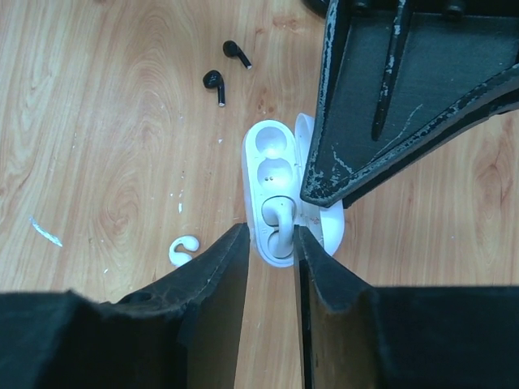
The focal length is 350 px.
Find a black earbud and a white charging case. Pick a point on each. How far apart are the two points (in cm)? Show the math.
Black earbud: at (231, 50), depth ~ 32.4 cm
White charging case: at (274, 149), depth ~ 16.0 cm
Offset across the image ~ 12.1 cm
Depth offset = 32.4 - 16.0 = 16.4 cm
Straight-line distance = sqrt(offset across the image**2 + depth offset**2) = sqrt(12.1**2 + 16.4**2) = 20.4 cm
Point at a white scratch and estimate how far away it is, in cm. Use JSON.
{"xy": [45, 234], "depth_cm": 27.8}
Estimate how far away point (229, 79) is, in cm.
32.8
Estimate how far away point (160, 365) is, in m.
0.06
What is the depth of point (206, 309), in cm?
7.9
